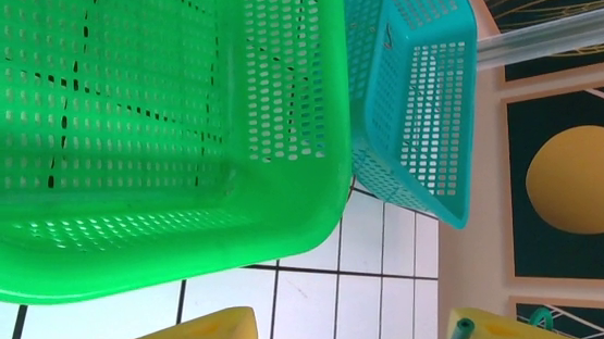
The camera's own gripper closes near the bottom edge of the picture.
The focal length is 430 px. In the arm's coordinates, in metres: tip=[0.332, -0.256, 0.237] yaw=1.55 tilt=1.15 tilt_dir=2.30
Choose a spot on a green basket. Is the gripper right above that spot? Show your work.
Green basket: pixel (175, 136)
Spot straight below the gripper: (59, 299)
Offset right in the picture ≈ 0.108 m
Offset up in the picture ≈ 0.105 m
Picture right, in the arm's axes = (cos(yaw), sin(yaw)) = (cos(1.55), sin(1.55)) = (0.021, 1.000)
Picture up, in the arm's axes = (-sin(yaw), cos(yaw)) = (-1.000, 0.021)
Move = offset right × picture right + offset up × picture up = 0.108 × (0.021, 1.000) + 0.105 × (-1.000, 0.021) = (-0.103, 0.110) m
Goal = tip + move = (0.332, -0.256) + (-0.103, 0.110) = (0.229, -0.146) m
Distance to move = √((-0.103)² + 0.110²) = 0.151 m
Lined up (within 0.02 m)? 0.151 ≥ 0.02, so no
